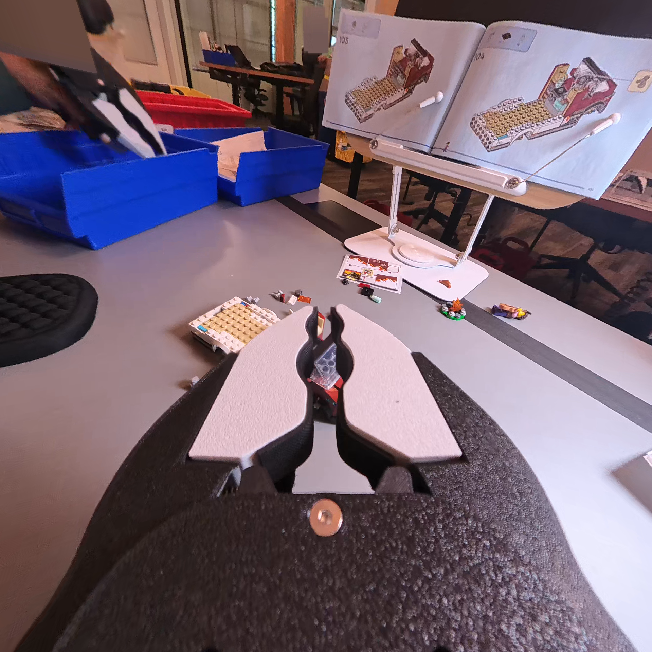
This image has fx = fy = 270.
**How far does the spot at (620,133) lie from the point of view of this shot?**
Around 26.6 centimeters

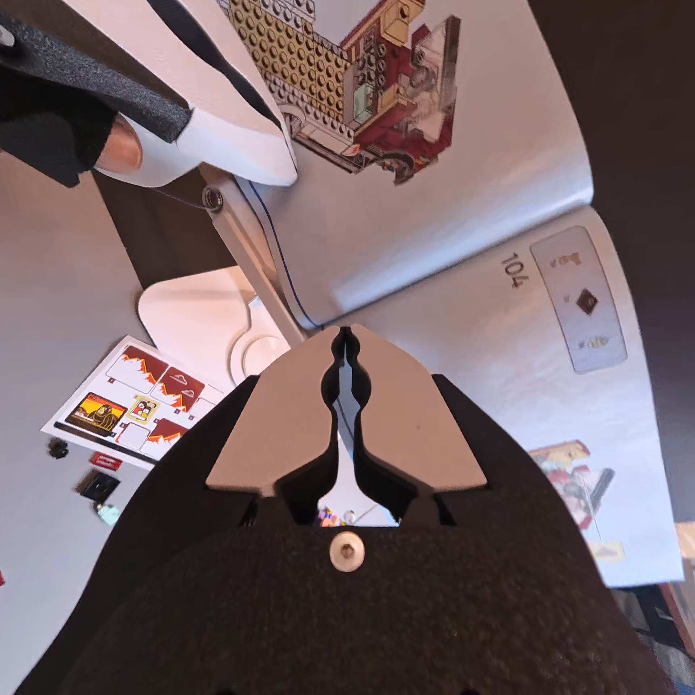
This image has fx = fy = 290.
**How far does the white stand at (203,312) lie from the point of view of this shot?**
Around 28.2 centimeters

